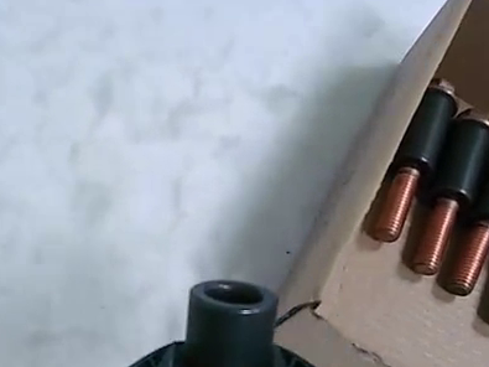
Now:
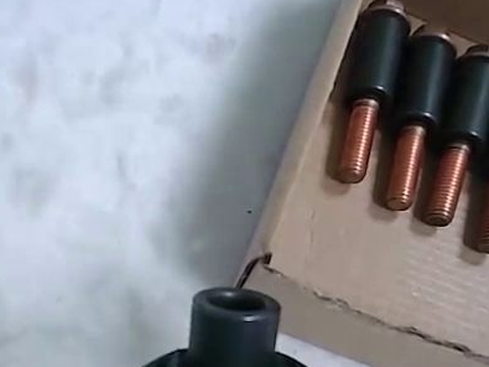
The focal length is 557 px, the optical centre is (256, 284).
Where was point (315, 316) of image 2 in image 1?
[341, 363]
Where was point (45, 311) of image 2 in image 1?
[87, 317]
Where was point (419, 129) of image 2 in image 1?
[453, 203]
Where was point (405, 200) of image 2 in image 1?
[432, 266]
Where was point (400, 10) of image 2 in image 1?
[451, 92]
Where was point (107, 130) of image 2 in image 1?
[167, 157]
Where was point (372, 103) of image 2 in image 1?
[414, 172]
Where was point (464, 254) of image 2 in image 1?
[477, 325]
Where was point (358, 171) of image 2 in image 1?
[393, 232]
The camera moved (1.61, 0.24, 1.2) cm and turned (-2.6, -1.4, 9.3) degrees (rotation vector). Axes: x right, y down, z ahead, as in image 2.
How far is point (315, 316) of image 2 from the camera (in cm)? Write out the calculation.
In image 1: (341, 363)
Lens distortion: small
Corrected for the turn = (341, 363) rotated by (2.6, 1.4, -9.3) degrees = (364, 322)
Disparity in x = 364 - 315 = 49 px
Pixels from centre = 364 - 256 = 108 px
Depth = (focal length × move right - pixels from centre × move ahead) / disparity = (557 × 1.61 - 108 × 1.2) / 49 = (896.77 - 129.6) / 49 = 767.17 / 49 = 15.7 cm
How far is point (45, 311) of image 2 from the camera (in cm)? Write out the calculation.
In image 1: (87, 317)
Lens distortion: small
Corrected for the turn = (87, 317) rotated by (2.6, 1.4, -9.3) degrees = (108, 317)
Disparity in x = 108 - 45 = 63 px
Pixels from centre = 108 - 256 = -148 px
Depth = (focal length × move right - pixels from centre × move ahead) / disparity = (557 × 1.61 - (-148) × 1.2) / 63 = (896.77 - (-177.6)) / 63 = 1074.37 / 63 = 17.1 cm
